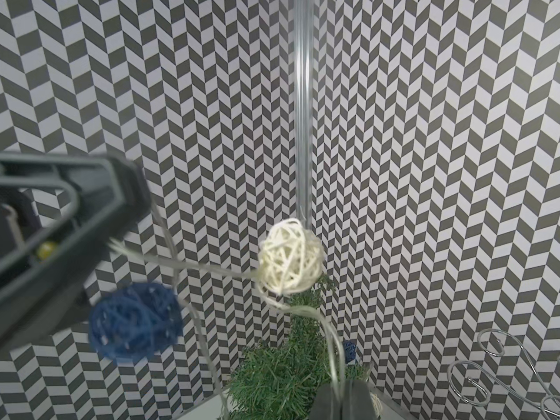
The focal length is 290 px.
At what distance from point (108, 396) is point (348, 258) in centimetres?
56.9

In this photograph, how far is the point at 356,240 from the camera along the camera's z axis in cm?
65.6

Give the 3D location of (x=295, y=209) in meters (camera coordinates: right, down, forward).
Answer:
(0.049, 0.000, 0.828)

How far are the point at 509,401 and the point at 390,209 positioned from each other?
1.179 feet

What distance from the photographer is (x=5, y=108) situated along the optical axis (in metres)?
0.45

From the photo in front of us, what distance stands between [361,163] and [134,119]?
440 mm

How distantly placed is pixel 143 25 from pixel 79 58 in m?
0.12

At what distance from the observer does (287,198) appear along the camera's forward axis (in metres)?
0.81

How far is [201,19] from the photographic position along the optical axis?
23.40 inches

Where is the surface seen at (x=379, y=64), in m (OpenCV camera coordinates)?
(0.192, -0.257, 0.554)

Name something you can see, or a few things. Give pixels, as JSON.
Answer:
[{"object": "white ball", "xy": [290, 256]}, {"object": "blue ball", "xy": [135, 321]}]

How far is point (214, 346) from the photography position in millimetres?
749

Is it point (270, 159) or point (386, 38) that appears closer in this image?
point (386, 38)

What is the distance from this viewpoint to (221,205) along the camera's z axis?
692mm

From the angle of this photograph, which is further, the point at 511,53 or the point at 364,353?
the point at 364,353

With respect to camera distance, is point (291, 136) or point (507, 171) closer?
point (507, 171)

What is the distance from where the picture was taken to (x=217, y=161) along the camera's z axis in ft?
2.19

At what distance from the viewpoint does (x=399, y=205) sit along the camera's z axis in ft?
1.81
